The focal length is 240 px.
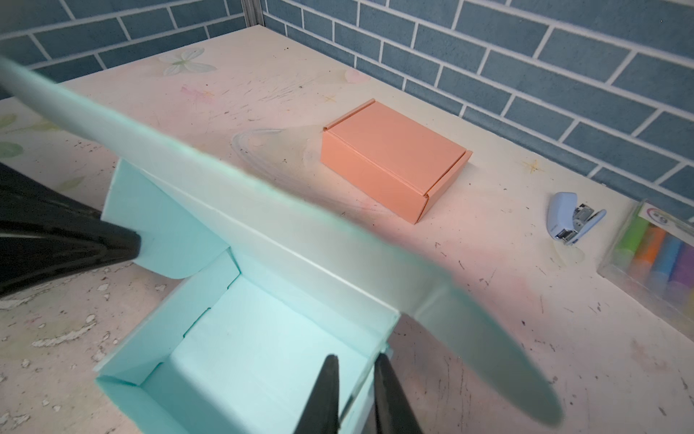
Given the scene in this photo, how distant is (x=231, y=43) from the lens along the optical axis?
1.702ft

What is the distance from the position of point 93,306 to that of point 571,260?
0.467 m

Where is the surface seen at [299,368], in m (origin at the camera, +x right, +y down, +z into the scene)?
(-0.041, 0.103, 0.191)

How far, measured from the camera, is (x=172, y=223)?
15.0 centimetres

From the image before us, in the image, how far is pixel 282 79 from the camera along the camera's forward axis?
0.449 metres

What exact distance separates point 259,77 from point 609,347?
0.584 metres

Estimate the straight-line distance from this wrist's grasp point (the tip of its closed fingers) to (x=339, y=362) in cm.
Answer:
11.0

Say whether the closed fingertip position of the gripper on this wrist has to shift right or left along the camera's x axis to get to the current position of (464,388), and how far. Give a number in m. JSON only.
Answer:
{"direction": "right", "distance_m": 0.089}

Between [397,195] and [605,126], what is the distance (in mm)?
320

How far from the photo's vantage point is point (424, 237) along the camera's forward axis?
27.2 centimetres

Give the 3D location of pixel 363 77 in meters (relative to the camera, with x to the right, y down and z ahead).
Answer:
(0.020, -0.271, 0.474)

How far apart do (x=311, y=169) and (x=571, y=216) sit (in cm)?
30.8

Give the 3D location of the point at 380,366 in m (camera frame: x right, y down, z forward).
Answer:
(0.009, 0.045, 0.085)

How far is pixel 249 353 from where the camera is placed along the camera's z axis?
0.639 feet

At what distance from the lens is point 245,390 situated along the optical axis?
181 mm

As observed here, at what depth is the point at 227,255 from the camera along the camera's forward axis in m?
0.201

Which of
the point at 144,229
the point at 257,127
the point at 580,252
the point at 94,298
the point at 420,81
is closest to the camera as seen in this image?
the point at 144,229

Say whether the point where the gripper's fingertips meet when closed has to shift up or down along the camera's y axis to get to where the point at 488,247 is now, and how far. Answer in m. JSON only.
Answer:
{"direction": "up", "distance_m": 0.030}

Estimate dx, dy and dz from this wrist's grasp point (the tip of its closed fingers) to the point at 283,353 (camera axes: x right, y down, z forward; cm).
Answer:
(-5.4, 4.5, 10.2)

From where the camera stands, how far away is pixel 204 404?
17.6cm

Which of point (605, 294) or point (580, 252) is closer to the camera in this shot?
point (605, 294)

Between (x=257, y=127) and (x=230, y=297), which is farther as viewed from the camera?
(x=257, y=127)

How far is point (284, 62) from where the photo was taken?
0.489 metres

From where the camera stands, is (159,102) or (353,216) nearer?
(353,216)

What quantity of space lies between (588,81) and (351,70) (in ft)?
1.215

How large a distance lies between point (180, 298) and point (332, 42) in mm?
566

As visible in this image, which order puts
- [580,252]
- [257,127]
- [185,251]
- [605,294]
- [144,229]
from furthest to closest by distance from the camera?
[257,127] > [580,252] > [605,294] > [185,251] > [144,229]
